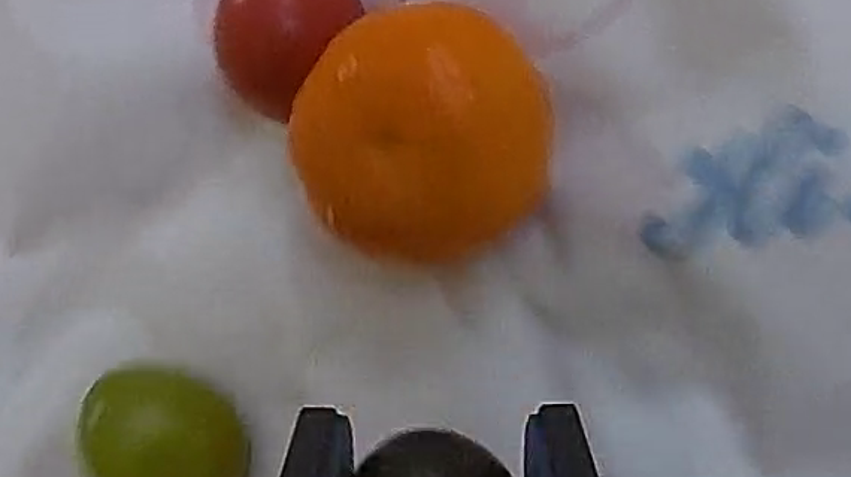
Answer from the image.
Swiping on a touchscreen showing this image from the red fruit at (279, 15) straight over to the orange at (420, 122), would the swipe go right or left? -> right
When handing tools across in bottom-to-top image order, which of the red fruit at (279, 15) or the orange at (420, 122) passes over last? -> the red fruit
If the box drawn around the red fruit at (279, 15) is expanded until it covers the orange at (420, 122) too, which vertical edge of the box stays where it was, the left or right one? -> left
